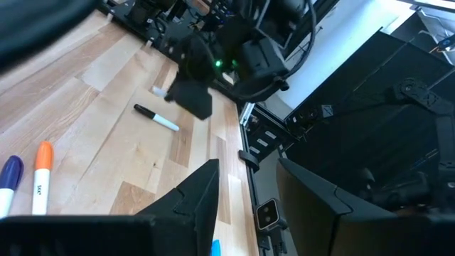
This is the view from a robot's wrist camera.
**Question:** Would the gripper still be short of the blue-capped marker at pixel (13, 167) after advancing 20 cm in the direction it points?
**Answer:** No

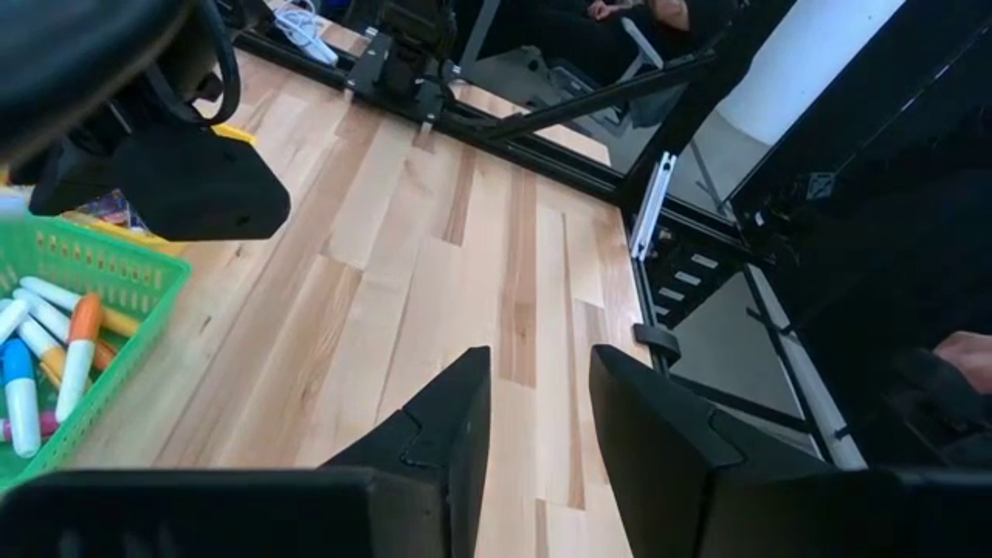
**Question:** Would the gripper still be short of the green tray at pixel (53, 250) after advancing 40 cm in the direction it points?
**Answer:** No

